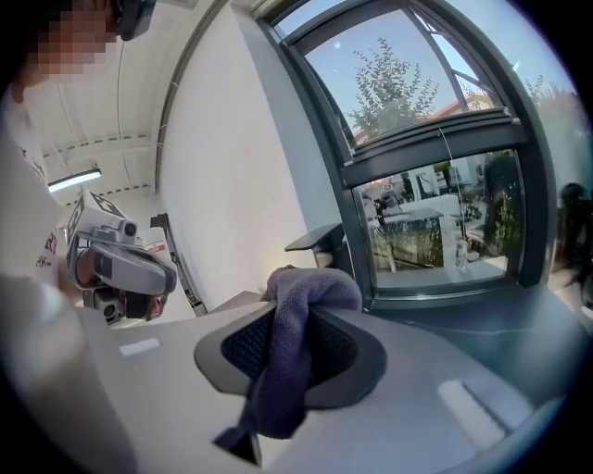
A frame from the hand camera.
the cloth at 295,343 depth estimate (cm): 8.7
